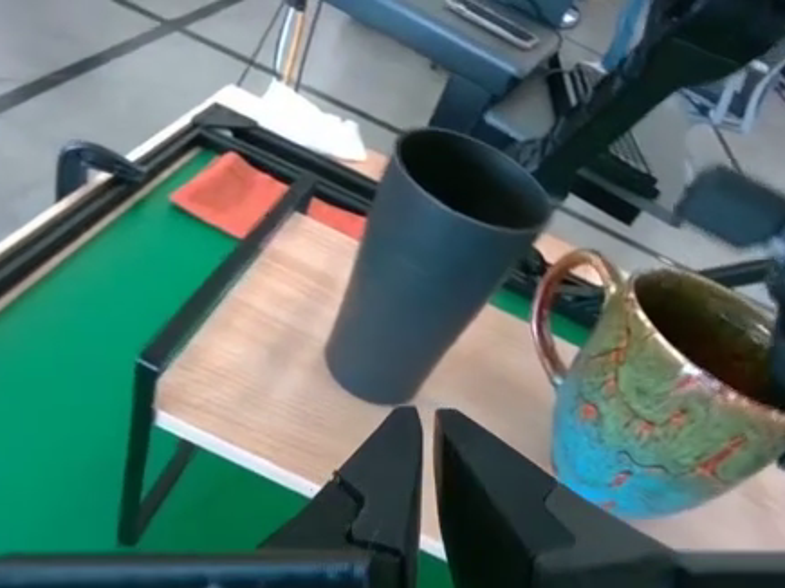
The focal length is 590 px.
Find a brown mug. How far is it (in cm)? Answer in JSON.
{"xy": [681, 386], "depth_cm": 23.9}
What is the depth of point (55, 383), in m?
0.429
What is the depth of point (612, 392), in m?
0.267
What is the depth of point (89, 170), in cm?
58.8
